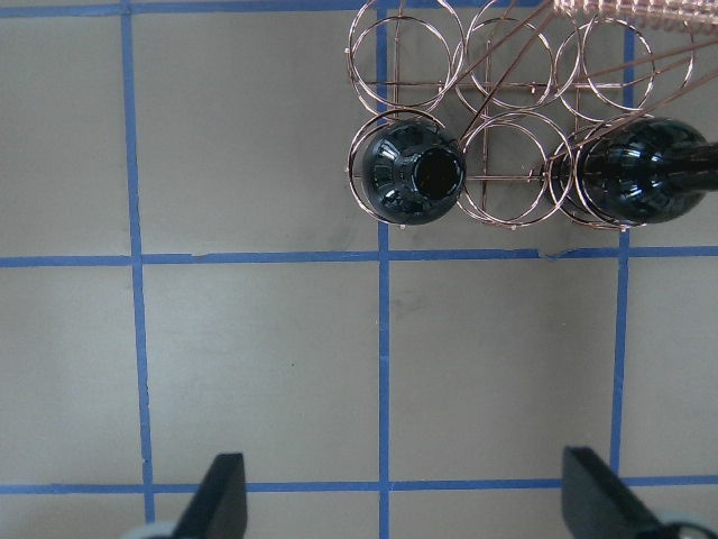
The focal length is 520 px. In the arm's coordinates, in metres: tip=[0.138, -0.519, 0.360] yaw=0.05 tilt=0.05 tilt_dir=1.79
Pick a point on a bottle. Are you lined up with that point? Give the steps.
Bottle: pixel (412, 165)
Where the gripper would land: (378, 312)
Error right in the image ≈ 0.012 m
Error up in the image ≈ 0.106 m
Image right, in the arm's axes = (cos(yaw), sin(yaw)) = (cos(0.05), sin(0.05)) = (0.999, 0.050)
Image up, in the arm's axes = (-sin(yaw), cos(yaw)) = (-0.050, 0.999)
Move = error right × image right + error up × image up = 0.012 × (0.999, 0.050) + 0.106 × (-0.050, 0.999) = (0.007, 0.106) m
Target = tip + move = (0.138, -0.519) + (0.007, 0.106) = (0.145, -0.413) m
Length of the move = √(0.007² + 0.106²) = 0.106 m
Lined up (within 0.02 m)? 0.106 ≥ 0.02, so no
